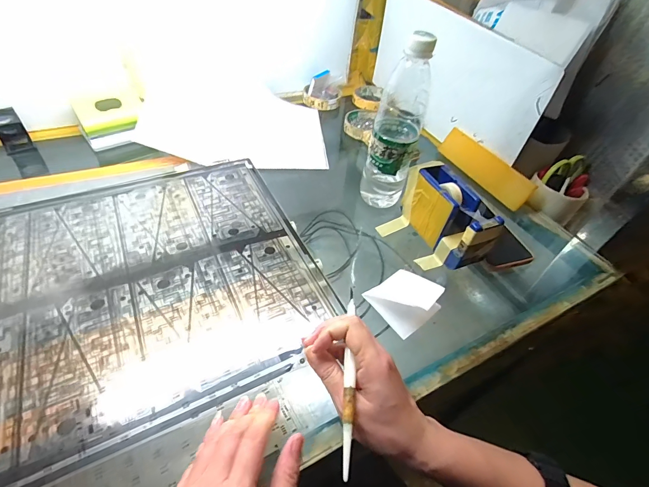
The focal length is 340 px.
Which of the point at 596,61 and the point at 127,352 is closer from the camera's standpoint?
the point at 127,352

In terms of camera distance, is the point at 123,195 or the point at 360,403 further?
the point at 123,195

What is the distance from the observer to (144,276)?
396 millimetres

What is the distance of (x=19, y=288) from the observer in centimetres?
37.2

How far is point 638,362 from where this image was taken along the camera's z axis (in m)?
1.168

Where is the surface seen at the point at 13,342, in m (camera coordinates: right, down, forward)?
(-0.299, 0.096, 0.329)

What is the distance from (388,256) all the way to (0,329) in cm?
56.7

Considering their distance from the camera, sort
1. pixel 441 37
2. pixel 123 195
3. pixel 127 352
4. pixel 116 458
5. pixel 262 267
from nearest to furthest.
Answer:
1. pixel 116 458
2. pixel 127 352
3. pixel 262 267
4. pixel 123 195
5. pixel 441 37

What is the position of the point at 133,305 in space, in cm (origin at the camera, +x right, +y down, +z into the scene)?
(-20.6, 6.7, 36.8)

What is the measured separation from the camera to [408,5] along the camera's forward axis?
2.169ft

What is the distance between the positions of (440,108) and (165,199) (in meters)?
0.524

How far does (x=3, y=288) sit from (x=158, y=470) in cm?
27.1

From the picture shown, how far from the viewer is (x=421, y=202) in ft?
1.504

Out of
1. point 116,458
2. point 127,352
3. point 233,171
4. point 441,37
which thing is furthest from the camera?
point 441,37

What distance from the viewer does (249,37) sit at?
2.323 feet

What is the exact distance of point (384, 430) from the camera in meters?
0.263

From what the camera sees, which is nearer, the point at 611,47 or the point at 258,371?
the point at 258,371

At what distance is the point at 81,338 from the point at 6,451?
98 mm

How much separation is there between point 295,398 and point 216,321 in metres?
0.117

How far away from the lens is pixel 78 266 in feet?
1.303

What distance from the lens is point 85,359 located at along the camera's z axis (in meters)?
0.323

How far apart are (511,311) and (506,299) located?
0.028 m

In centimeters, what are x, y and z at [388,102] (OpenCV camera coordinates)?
(8.0, -17.6, 42.7)
